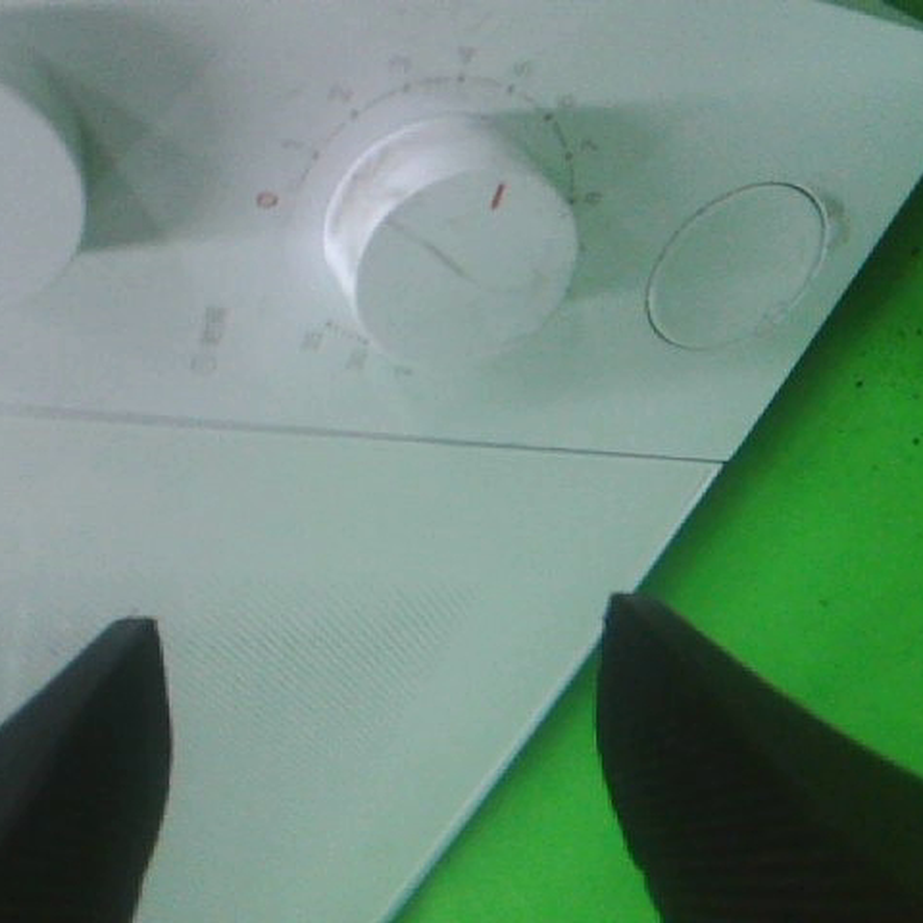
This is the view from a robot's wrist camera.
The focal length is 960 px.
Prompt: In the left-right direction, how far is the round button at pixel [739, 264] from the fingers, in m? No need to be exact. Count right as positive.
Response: 0.07

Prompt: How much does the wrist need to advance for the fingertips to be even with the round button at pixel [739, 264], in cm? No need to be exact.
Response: 7

